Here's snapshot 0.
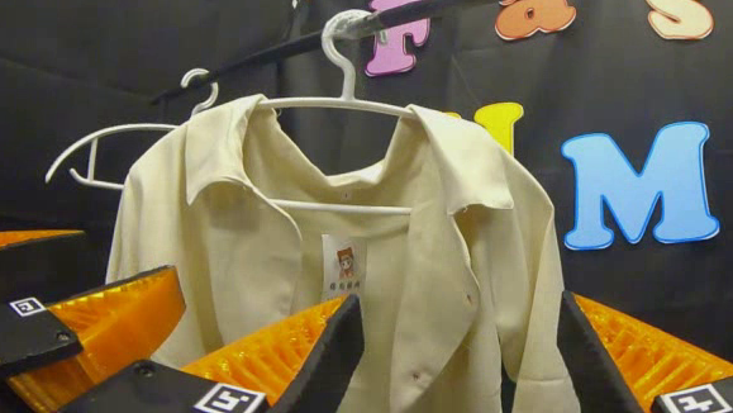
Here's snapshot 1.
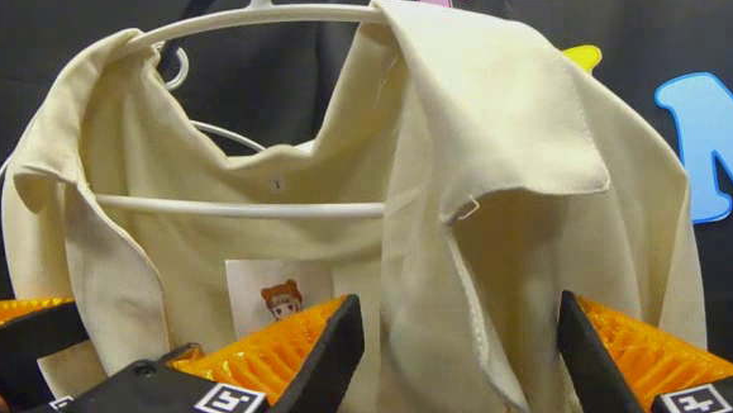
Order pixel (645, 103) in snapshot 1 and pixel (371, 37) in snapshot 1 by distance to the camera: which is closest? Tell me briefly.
Pixel (371, 37) in snapshot 1 is closer to the camera.
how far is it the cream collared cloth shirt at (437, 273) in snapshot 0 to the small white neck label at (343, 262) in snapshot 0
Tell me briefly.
About 3.3 inches apart.
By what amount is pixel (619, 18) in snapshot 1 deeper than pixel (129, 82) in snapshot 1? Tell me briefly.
I'd say 15.4 inches.
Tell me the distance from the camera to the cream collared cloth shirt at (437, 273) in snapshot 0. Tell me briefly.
It's about 12.3 inches away.
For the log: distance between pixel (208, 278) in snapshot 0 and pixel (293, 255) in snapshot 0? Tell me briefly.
It's about 3.6 inches.
